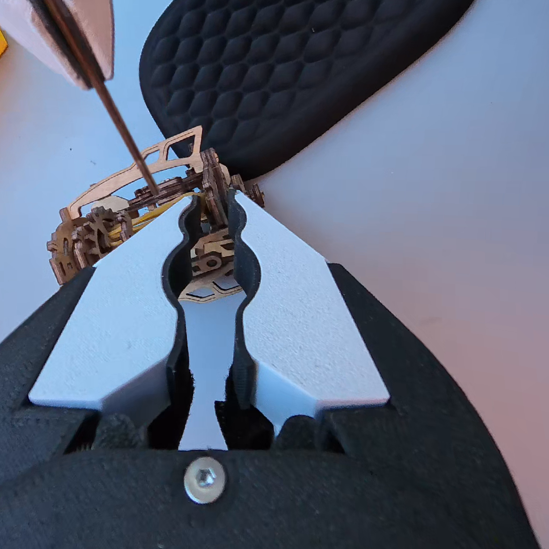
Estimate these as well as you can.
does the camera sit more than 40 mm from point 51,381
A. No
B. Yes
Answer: B
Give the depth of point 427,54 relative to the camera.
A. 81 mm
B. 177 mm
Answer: B
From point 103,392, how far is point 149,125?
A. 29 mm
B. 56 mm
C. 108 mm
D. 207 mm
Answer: D
